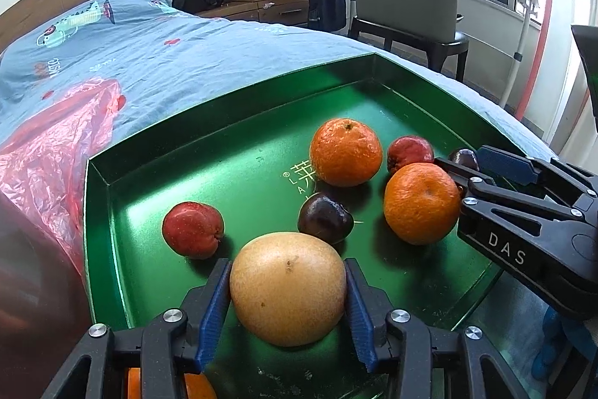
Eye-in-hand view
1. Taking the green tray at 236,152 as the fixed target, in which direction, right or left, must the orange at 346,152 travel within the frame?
left
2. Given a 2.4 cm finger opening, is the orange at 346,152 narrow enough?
no
